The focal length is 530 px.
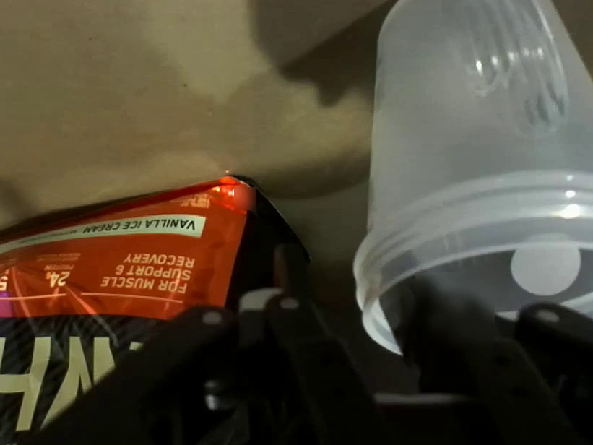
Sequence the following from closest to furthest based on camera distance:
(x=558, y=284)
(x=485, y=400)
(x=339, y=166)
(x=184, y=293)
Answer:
(x=485, y=400)
(x=558, y=284)
(x=184, y=293)
(x=339, y=166)

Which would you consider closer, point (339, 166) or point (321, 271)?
point (339, 166)

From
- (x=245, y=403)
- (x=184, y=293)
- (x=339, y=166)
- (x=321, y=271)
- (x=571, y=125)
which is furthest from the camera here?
(x=321, y=271)

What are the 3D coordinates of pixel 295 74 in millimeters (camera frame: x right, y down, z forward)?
(-1, -72, 261)

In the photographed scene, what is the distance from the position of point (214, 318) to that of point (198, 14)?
0.539 feet

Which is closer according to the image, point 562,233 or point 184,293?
point 562,233

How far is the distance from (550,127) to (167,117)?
195mm

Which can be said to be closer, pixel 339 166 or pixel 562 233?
pixel 562 233

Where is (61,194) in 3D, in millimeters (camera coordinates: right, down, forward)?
(-161, -19, 350)

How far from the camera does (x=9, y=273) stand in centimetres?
31.8

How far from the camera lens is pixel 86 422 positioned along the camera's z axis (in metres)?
0.086

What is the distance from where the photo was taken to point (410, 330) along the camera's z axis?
151 millimetres

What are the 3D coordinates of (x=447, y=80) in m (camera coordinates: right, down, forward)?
(0.050, -0.047, 0.182)

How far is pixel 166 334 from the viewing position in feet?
0.371

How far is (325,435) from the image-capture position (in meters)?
0.078

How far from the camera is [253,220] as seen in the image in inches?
12.92

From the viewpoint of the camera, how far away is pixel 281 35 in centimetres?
24.2

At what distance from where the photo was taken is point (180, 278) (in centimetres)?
29.0

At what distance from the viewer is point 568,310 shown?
0.126 meters

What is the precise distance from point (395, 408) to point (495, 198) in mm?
67

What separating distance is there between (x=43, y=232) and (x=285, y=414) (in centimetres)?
29.9

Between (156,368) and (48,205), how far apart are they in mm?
301

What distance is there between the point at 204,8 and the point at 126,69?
0.183 ft
